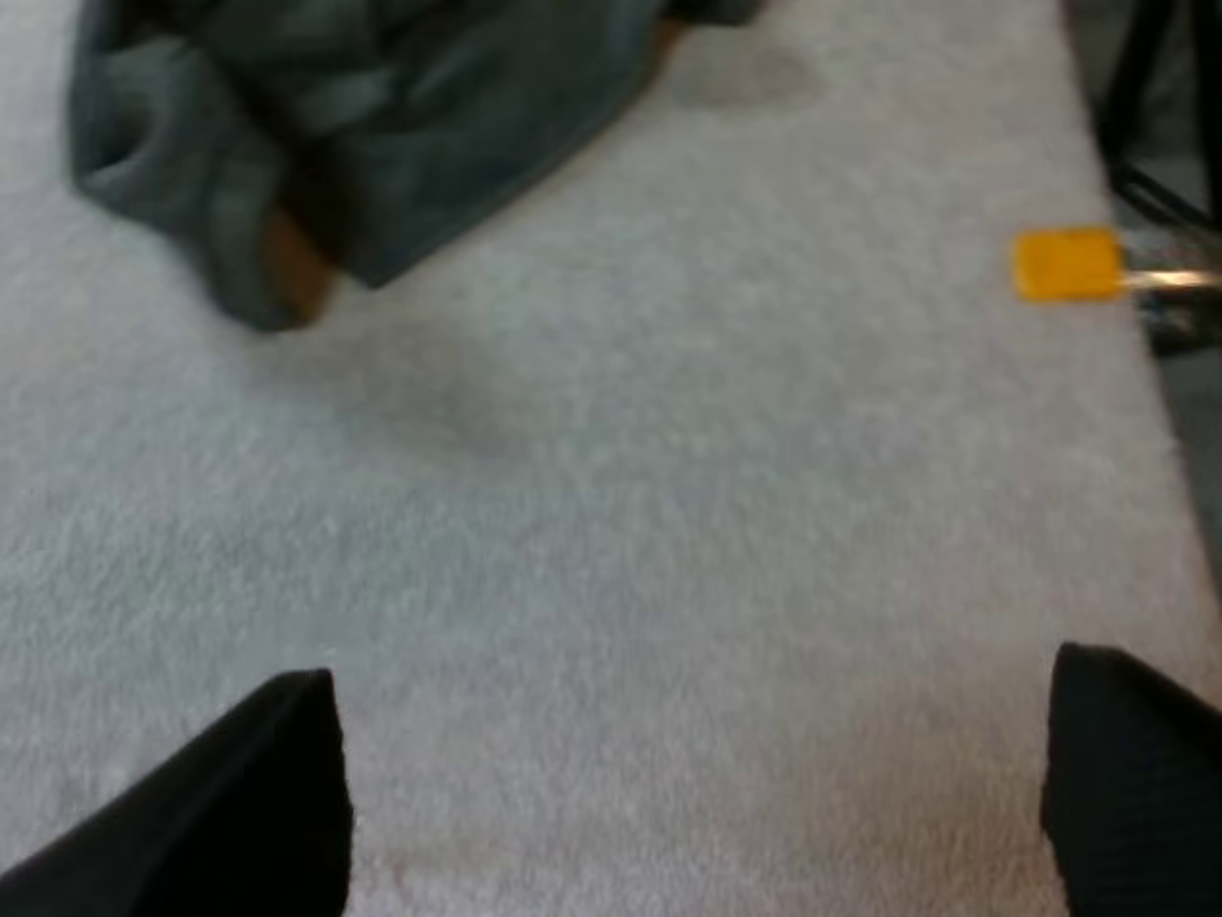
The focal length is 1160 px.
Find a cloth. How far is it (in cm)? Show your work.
Location: (388, 119)
Edges: (73, 165), (552, 165)
Apparent size = 552 − 73 = 479 px
True size ≈ 17.2 cm
Distance = focal length × true size ÷ apparent size = 1160 × 17.2 ÷ 479 = 41.7 cm
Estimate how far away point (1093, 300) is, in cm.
40.0
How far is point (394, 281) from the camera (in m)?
0.438
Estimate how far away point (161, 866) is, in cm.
7.3
